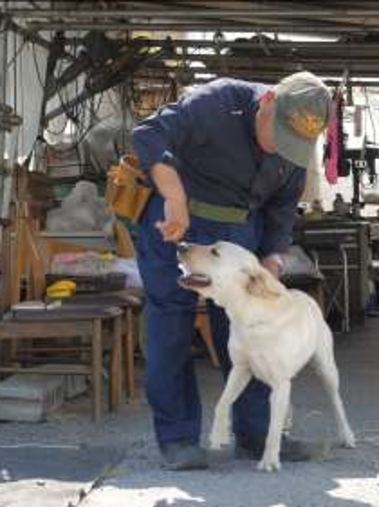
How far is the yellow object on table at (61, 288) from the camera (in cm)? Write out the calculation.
Endpoints: (45, 289), (76, 287)
True size ≈ 18.7 cm
Apparent size = √((76 − 45)² + (289 − 287)²) = 31 px
Focal length ≈ 1150 px
Distance = focal length × true size ÷ apparent size = 1150 × 18.7 ÷ 31 = 693.7 cm
